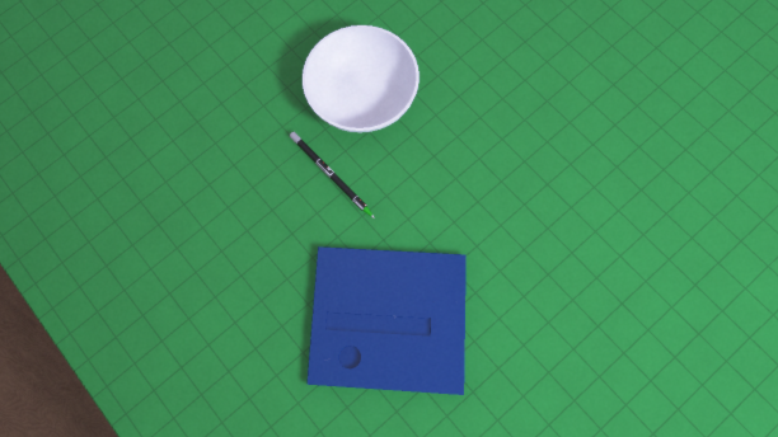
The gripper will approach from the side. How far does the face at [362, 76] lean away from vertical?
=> About 90 deg.
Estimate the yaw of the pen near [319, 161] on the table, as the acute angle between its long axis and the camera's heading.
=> About 45 deg.
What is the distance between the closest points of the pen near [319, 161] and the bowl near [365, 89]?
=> About 0.04 meters.
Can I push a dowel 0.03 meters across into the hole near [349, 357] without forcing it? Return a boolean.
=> False
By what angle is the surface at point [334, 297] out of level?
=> About 0 deg.
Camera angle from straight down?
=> About 15 deg.
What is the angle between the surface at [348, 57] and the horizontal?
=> About 34 deg.
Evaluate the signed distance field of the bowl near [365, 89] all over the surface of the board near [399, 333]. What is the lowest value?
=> About 0.13 meters.
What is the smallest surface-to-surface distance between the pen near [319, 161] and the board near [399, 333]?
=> About 0.04 meters.
